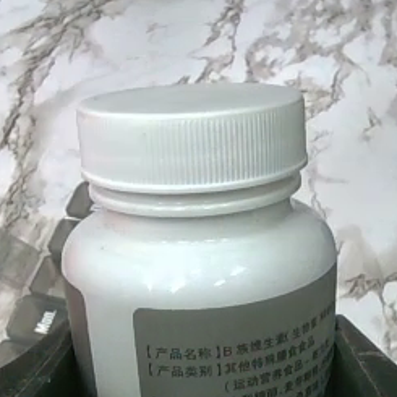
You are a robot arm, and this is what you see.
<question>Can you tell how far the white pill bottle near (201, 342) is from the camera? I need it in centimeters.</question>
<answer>9.6</answer>
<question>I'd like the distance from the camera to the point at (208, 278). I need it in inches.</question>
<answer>3.7</answer>
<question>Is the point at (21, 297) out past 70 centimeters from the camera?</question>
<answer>no</answer>
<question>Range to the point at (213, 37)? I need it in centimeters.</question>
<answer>53.2</answer>
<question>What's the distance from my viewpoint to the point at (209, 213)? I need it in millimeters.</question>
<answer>95</answer>
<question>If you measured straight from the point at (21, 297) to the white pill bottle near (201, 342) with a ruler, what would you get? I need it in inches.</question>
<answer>12.2</answer>
